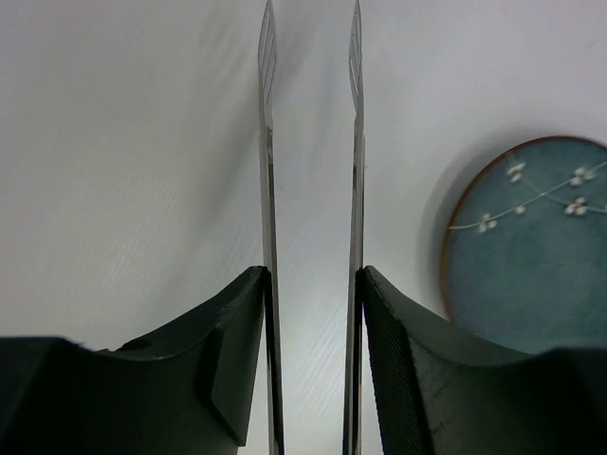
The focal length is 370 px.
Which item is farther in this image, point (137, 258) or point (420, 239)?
point (420, 239)

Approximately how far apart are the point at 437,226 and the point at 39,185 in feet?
0.997

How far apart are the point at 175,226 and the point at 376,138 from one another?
0.169 meters

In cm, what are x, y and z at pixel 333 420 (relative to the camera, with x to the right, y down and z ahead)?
(2.1, 16.0, 30.7)

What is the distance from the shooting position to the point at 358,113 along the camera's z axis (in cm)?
29.1

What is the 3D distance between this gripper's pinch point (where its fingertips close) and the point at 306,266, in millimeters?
145

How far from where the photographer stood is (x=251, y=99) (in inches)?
10.94

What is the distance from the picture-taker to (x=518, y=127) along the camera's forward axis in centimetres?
31.5

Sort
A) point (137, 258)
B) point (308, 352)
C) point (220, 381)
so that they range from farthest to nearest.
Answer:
1. point (308, 352)
2. point (137, 258)
3. point (220, 381)

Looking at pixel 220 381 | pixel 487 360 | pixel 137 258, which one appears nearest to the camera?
pixel 487 360

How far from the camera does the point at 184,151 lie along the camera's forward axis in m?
0.273

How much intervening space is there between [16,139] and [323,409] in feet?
1.005

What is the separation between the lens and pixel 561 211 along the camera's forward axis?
318mm

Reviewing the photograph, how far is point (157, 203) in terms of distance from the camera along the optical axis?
273 mm

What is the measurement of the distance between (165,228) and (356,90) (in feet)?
0.593

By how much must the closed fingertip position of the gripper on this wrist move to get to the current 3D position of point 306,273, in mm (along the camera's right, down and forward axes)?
(-2, 17, 145)

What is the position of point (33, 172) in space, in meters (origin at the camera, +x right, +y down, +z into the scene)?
(-0.194, -0.039, 0.258)

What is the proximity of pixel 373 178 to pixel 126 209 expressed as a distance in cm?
18.9

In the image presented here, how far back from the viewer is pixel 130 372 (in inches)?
1.78

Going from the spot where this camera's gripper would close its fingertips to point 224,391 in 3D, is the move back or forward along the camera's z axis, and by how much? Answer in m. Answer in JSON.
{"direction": "back", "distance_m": 0.062}

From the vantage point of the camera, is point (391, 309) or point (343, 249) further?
point (343, 249)

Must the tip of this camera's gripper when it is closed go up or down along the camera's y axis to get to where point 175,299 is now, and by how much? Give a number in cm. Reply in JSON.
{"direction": "down", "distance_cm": 3.5}

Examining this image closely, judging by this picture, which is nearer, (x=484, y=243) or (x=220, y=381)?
(x=220, y=381)

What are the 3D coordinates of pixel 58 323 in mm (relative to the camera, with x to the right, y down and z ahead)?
(-183, 70, 268)

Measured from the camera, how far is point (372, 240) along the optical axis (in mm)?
301

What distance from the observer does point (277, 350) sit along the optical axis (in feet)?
0.970

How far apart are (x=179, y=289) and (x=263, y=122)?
0.141 m
